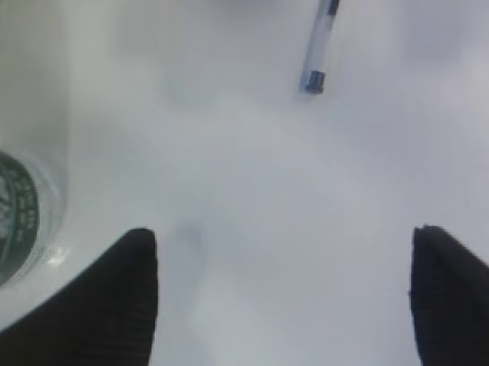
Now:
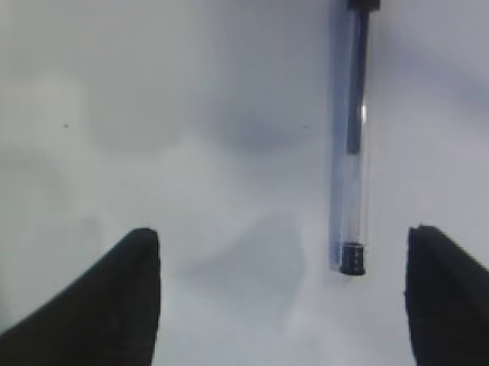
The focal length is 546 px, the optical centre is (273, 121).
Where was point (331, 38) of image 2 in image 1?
out of view
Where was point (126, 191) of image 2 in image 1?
[170, 10]
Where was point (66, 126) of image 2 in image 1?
out of view
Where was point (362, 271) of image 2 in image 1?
[321, 90]
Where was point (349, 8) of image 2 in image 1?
out of view
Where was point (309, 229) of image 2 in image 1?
[290, 58]
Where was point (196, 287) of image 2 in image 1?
[206, 82]
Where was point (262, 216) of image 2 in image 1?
[260, 44]
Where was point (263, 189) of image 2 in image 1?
[264, 26]
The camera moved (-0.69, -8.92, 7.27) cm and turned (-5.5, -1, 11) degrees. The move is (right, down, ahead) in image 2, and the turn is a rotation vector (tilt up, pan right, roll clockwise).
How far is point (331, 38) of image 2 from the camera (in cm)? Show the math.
Same point in image 1: out of view, so can't triangulate
Estimated depth ≈ 17.9 cm
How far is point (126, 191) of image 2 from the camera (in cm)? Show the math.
Same point in image 1: (170, 10)
Lens distortion: small
Without the rotation = (170, 10) rotated by (5.5, 1, -11) degrees = (153, -24)
Shift in y = -24 − 191 = -215 px
Pixels from centre = -24 − 121 = -145 px
Depth = (focal length × move down − pixels from centre × move ahead) ÷ shift = (546 × (-8.92) − (-145) × 7.27) ÷ (-215) = (-4870.32 − (-1054.15)) ÷ (-215) = -3816.17 ÷ (-215) = 17.7 cm
